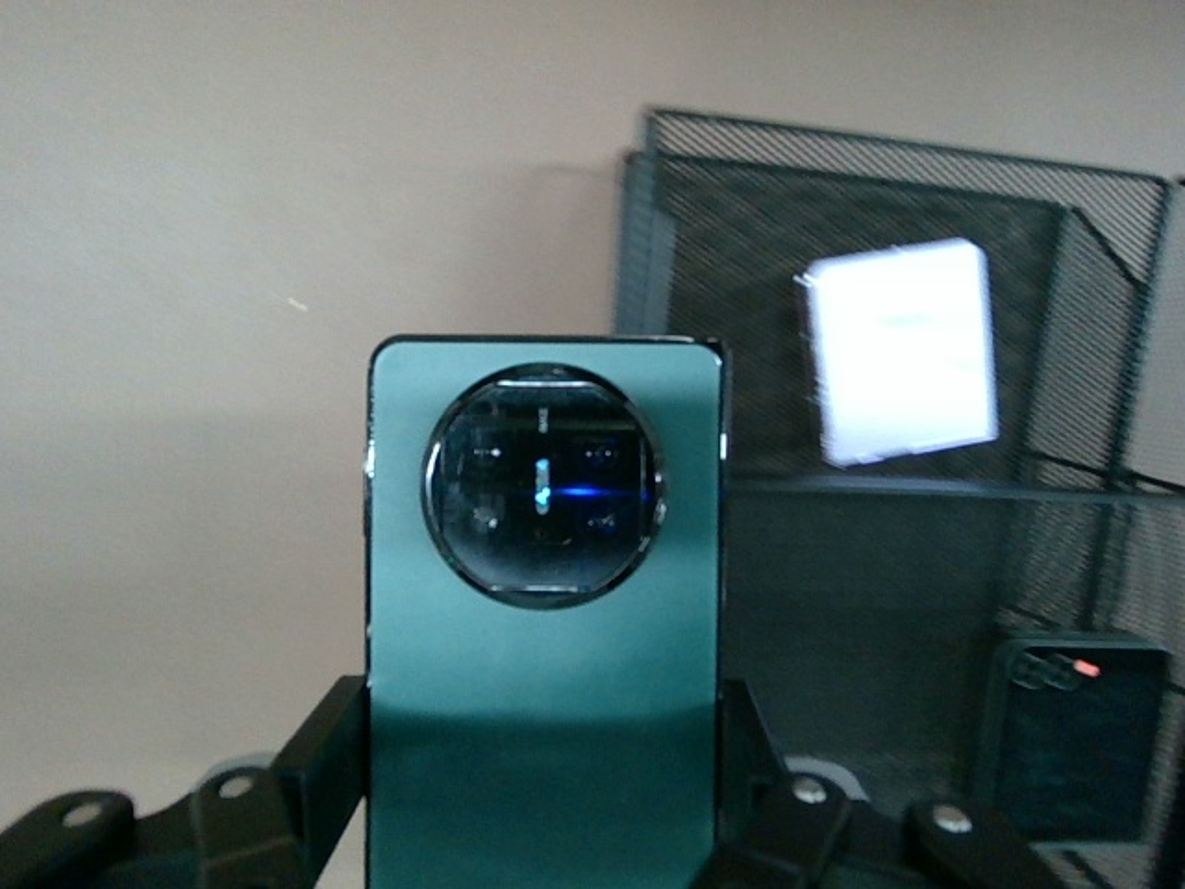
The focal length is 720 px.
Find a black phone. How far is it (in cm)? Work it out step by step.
Position in the image: (1078, 732)
Endpoints: (1049, 841), (1090, 632)
Size in pixels = sqrt((1090 - 1049)^2 + (841 - 632)^2) = 213 px
Real size: about 8.4 cm
Depth = focal length * real size / size in pixels = 720 * 8.4 / 213 = 28.4 cm
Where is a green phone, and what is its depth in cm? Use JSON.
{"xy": [541, 613], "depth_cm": 13.8}
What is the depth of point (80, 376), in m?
0.334
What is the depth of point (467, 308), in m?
0.352
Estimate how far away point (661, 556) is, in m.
0.138
